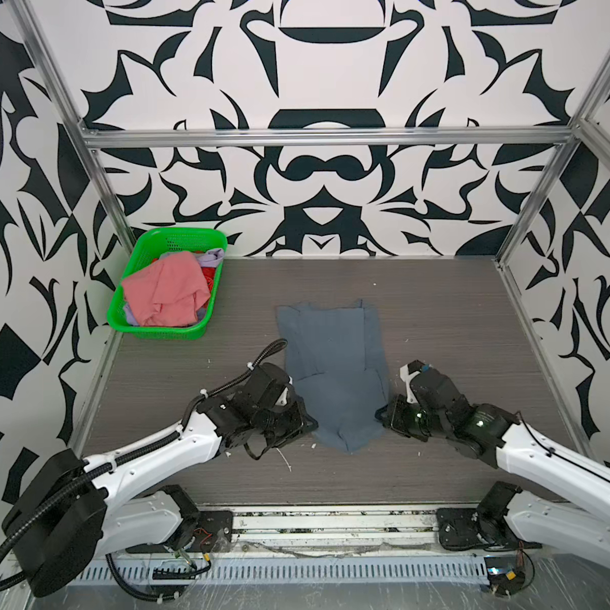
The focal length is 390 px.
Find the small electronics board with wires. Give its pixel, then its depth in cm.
(504, 575), 71.9 cm
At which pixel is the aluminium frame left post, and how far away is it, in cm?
(31, 28), 76.5 cm
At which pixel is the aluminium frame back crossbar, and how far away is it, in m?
(459, 131), 0.979 m
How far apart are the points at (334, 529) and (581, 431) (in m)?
0.648
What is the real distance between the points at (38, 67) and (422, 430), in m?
1.069
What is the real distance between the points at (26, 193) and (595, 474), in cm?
106.8
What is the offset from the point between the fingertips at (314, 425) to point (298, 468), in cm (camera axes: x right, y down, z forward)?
-3.5, 10.5, 2.9
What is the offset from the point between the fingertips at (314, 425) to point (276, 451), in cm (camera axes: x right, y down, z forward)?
-8.5, 7.5, 4.8
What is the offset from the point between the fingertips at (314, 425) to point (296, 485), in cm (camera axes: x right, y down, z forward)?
-3.9, 12.8, 0.4
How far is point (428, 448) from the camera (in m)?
0.857
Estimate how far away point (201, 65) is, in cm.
84.2
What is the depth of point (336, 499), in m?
0.796
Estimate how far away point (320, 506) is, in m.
0.787
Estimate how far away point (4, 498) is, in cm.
71.5
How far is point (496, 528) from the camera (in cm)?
65.3
